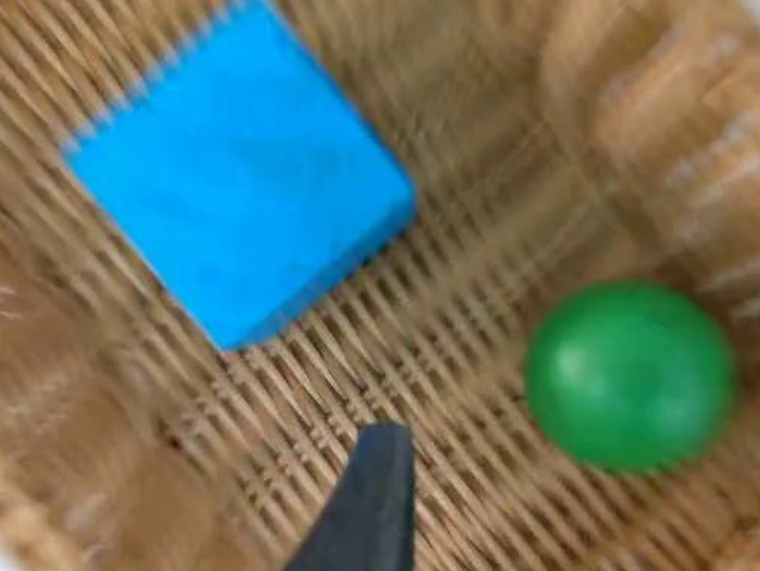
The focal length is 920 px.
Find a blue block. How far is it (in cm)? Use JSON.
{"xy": [243, 176], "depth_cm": 18.2}
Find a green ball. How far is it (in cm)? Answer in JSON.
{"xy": [628, 366], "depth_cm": 20.1}
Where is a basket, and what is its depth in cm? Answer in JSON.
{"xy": [524, 12], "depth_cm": 22.4}
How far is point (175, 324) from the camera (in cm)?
23.3
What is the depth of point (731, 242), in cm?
21.5
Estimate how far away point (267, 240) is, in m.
0.182
